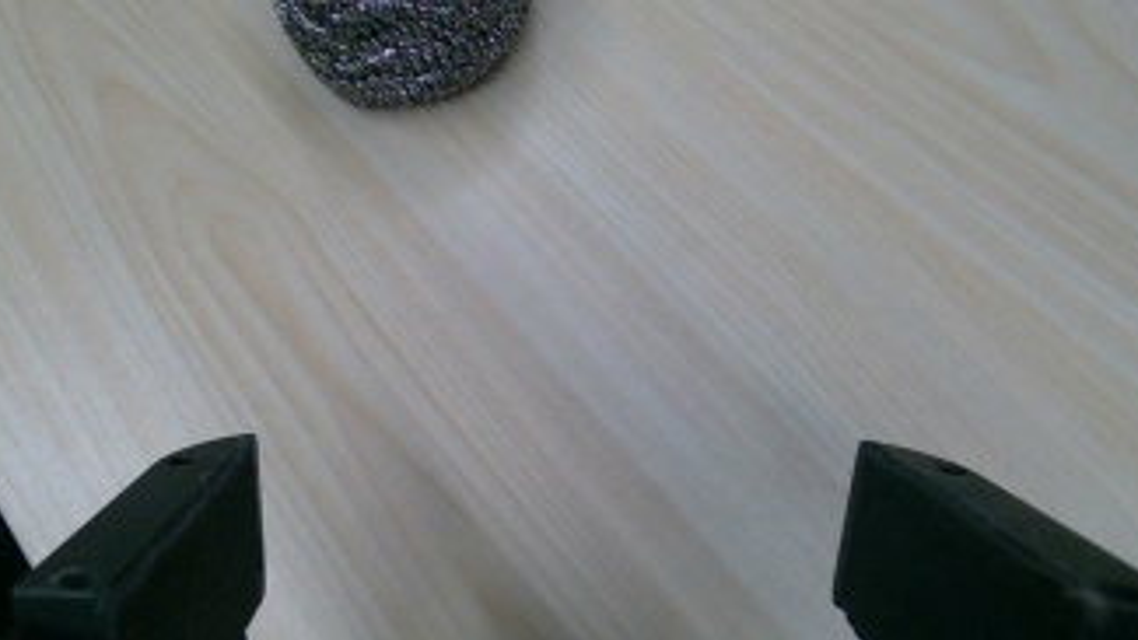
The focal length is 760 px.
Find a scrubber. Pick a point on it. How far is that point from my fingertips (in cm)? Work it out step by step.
Where the fingertips would meet: pixel (535, 463), depth: about 11.2 cm
Scrubber: pixel (404, 40), depth: about 15.6 cm
Forward = object depth - fingertip depth = 15.6 - 11.2 = 4.4 cm
Right of the fingertips: about -2.3 cm
Down from the fingertips: about -8.5 cm
Straight-line distance = sqrt(forward^2 + right^2 + down^2) = sqrt(4.4^2 + (-2.3)^2 + (-8.5)^2) = 9.8 cm
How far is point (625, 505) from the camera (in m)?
0.145
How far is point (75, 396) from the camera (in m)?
0.158
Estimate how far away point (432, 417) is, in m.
0.152
